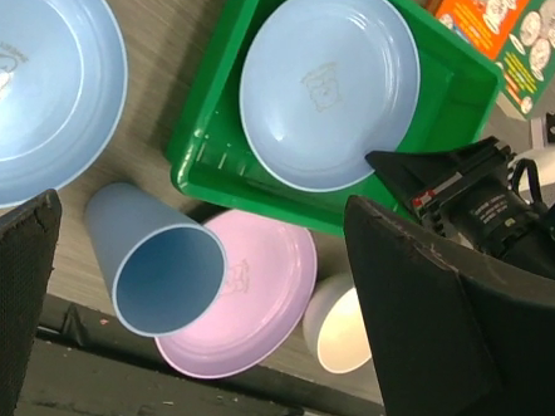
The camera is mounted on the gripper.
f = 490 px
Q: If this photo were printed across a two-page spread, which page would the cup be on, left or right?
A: Left
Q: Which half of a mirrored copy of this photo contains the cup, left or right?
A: Right
